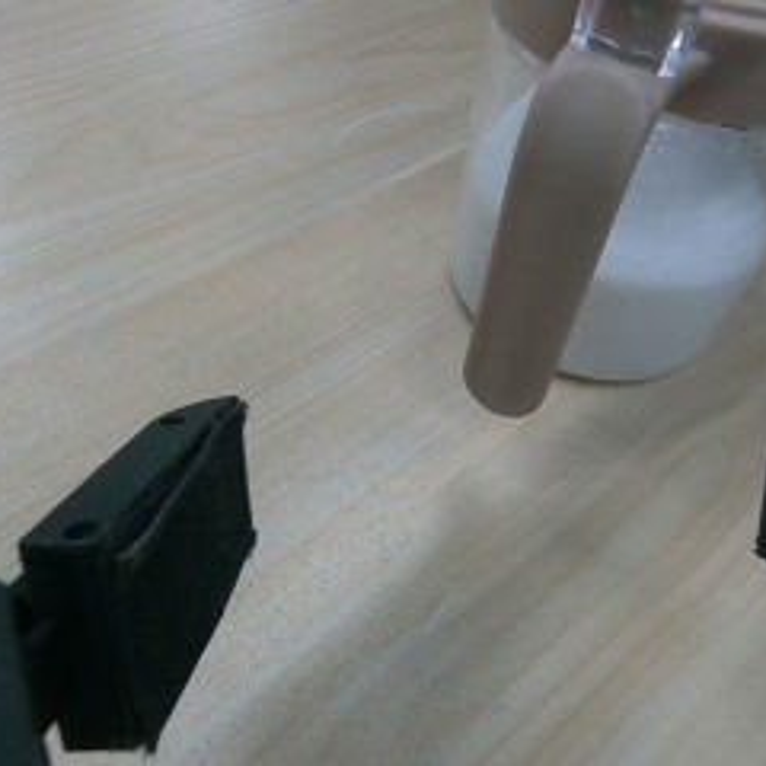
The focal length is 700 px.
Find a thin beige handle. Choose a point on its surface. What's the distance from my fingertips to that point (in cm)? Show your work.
Where the fingertips would meet: pixel (512, 429), depth ≈ 11.4 cm
Thin beige handle: pixel (601, 100), depth ≈ 9.9 cm
Ahead = object depth - fingertip depth = 9.9 - 11.4 = -1.5 cm
Right of the fingertips ≈ 1.2 cm
Down from the fingertips ≈ -4.8 cm
Total distance = √(ahead² + right² + down²) = √((-1.5)² + 1.2² + (-4.8)²) = 5.2 cm
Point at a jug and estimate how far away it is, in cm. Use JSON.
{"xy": [710, 142], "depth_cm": 12.5}
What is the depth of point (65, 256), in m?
0.19
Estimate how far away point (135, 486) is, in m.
0.07
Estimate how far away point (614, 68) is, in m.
0.10
